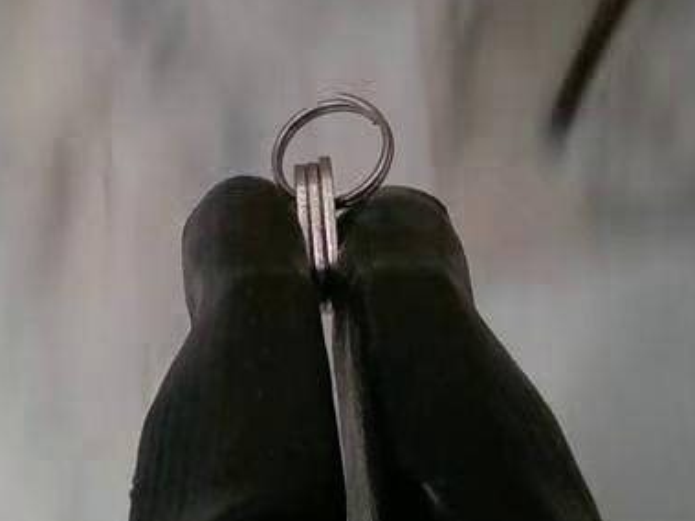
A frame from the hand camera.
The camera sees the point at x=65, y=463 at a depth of 750 millimetres.
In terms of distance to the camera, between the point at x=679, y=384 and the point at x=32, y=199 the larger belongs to the point at x=32, y=199.
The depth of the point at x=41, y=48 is 870 millimetres.
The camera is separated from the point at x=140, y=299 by 778 millimetres.
